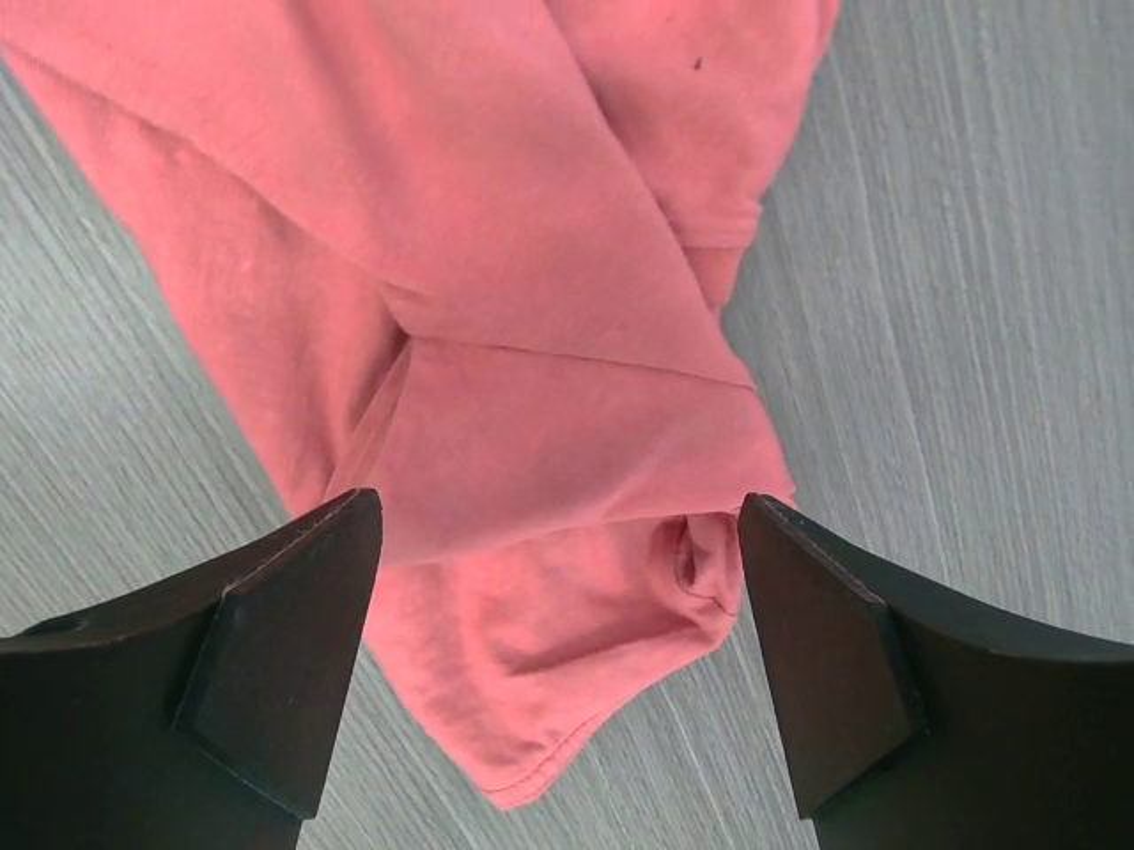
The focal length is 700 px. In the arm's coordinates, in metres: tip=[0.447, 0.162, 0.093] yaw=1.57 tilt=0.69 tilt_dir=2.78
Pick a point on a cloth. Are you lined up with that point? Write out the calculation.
Cloth: pixel (443, 231)
Where the gripper would land if lowered vertically: (516, 456)
Error right in the picture ~ -0.017 m
Error up in the picture ~ 0.058 m
Picture right, in the arm's axes = (cos(yaw), sin(yaw)) = (cos(1.57), sin(1.57)) = (0.001, 1.000)
Picture up, in the arm's axes = (-sin(yaw), cos(yaw)) = (-1.000, 0.001)
Move = error right * picture right + error up * picture up = -0.017 * (0.001, 1.000) + 0.058 * (-1.000, 0.001) = (-0.058, -0.017) m
Target = tip + move = (0.447, 0.162) + (-0.058, -0.017) = (0.389, 0.145) m
Length of the move = sqrt((-0.058)**2 + (-0.017)**2) = 0.060 m
Lined up (within 0.02 m)? 0.060 >= 0.02, so no
